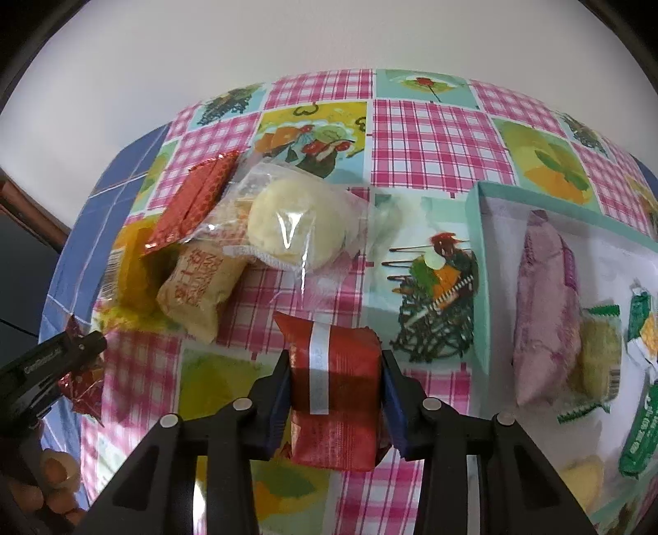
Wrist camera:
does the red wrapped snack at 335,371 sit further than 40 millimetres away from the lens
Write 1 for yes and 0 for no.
1
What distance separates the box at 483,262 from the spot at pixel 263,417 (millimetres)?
118
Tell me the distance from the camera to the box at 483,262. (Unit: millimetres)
110
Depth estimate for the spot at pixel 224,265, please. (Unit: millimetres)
141
